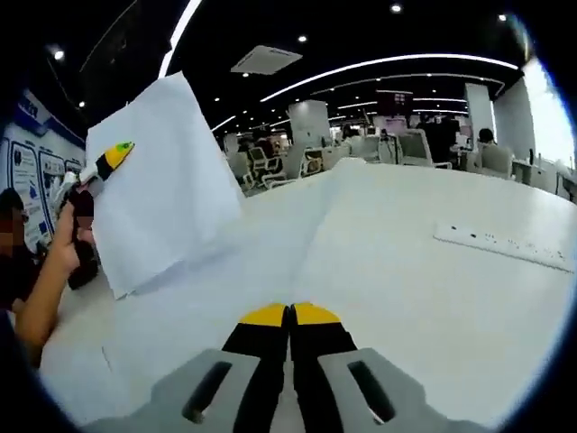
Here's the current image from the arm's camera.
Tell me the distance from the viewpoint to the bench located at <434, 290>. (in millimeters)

About 115 mm from the camera.

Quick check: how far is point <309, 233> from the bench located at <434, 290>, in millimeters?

The distance is about 176 mm.

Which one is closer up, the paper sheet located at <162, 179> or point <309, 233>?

The closer one is the paper sheet located at <162, 179>.

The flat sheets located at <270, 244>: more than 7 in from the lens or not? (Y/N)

Y

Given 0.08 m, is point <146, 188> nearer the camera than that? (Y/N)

N

